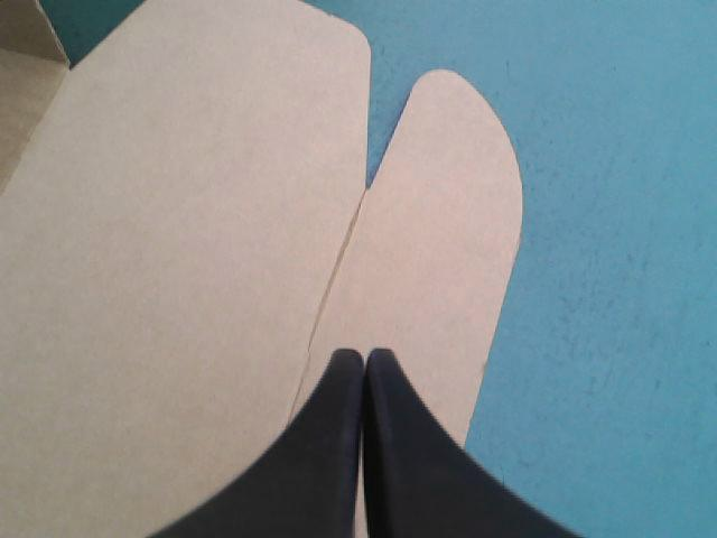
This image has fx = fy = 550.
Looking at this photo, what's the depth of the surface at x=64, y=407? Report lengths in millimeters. 294 mm.
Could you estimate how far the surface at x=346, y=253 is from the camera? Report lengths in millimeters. 333 mm.
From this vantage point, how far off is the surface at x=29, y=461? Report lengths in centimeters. 28.6 cm.
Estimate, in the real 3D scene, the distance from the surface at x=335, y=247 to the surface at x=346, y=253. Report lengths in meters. 0.008 m.
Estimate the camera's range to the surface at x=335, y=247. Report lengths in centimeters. 33.3 cm.
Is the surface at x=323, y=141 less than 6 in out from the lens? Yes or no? No.
